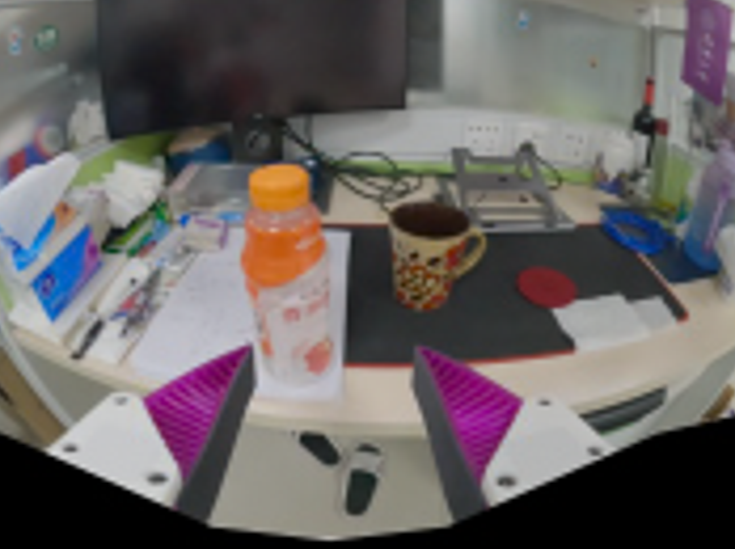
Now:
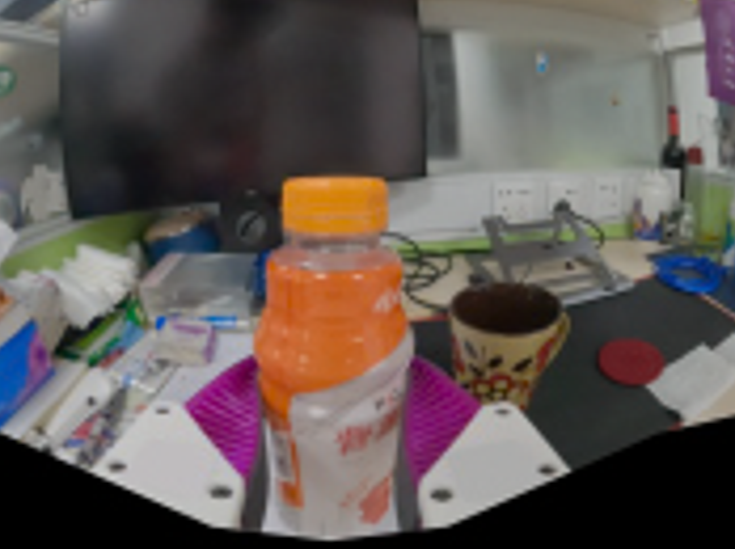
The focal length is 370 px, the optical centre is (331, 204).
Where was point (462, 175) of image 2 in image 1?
[438, 109]
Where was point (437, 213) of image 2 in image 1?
[414, 139]
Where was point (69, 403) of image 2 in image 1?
[116, 285]
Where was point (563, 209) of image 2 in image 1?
[527, 149]
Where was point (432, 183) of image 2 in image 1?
[411, 114]
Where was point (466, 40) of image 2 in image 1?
out of view
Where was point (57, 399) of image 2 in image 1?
[106, 284]
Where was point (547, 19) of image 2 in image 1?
out of view
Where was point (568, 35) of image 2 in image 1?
out of view
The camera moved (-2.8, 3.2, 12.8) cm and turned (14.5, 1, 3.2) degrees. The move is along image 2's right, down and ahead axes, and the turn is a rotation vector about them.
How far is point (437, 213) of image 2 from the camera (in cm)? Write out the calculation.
Match in image 1: (414, 139)
Lens distortion: small
With the camera's turn undone = (414, 139) rotated by (-14.5, -1, -3.2) degrees = (405, 229)
Parallax in x = 405 − 437 = -32 px
Pixels from centre = 405 − 331 = 74 px
Depth = (focal length × move right − pixels from centre × move ahead) / parallax = (370 × (-2.8) − 74 × 12.8) / (-32) = (-1036 − 947.2) / (-32) = -1983.2 / (-32) = 62.0 cm
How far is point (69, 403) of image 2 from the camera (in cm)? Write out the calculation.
Match in image 1: (116, 285)
Lens distortion: too large to triangulate
Depth by eye ≈ 24.6 cm
